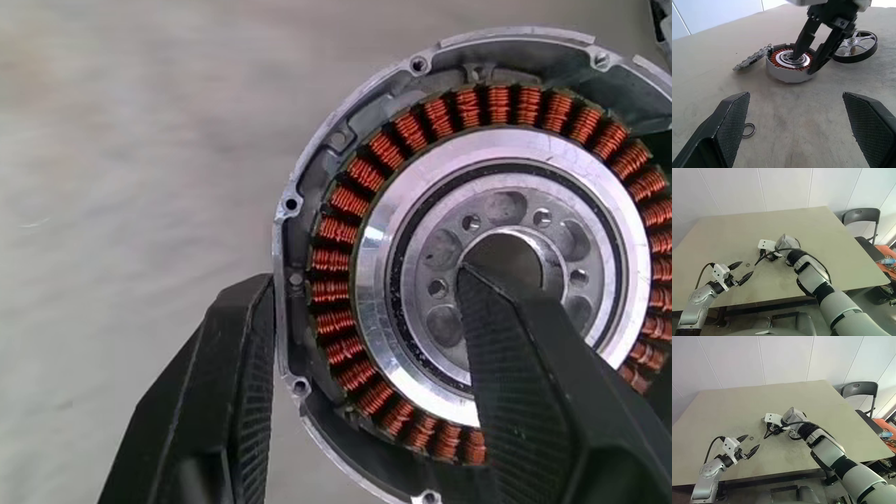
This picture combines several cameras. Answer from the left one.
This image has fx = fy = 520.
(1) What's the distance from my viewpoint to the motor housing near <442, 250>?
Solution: 9.7 centimetres.
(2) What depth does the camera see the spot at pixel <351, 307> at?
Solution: The depth is 9.7 centimetres.
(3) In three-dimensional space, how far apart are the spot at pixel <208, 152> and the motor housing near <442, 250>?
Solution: Approximately 6.3 centimetres.
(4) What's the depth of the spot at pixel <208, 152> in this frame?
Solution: Estimated at 12.6 centimetres.
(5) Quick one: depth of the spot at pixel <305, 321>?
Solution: Around 9.7 centimetres.
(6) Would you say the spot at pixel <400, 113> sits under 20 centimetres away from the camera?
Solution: Yes
